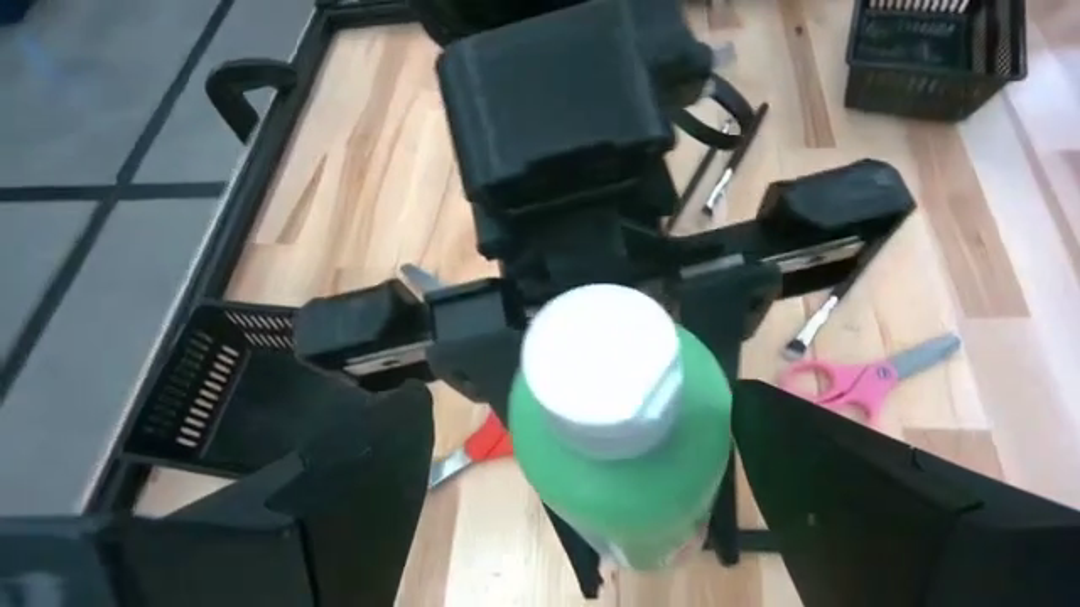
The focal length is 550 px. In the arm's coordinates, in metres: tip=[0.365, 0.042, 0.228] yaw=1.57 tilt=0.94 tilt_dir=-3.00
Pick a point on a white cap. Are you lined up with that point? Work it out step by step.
White cap: at (601, 366)
Spot straight below the gripper: (594, 403)
Gap right in the picture ≈ 0.004 m
Gap up in the picture ≈ -0.003 m
Picture right, in the arm's axes = (cos(yaw), sin(yaw)) = (cos(1.57), sin(1.57)) = (0.001, 1.000)
Picture up, in the arm's axes = (-sin(yaw), cos(yaw)) = (-1.000, 0.001)
Move = gap right × picture right + gap up × picture up = 0.004 × (0.001, 1.000) + (-0.003) × (-1.000, 0.001) = (0.003, 0.004) m
Goal = tip + move = (0.365, 0.042) + (0.003, 0.004) = (0.368, 0.046) m
Distance to move = √(0.003² + 0.004²) = 0.005 m
Lined up (within 0.02 m)? 0.005 < 0.02, so yes
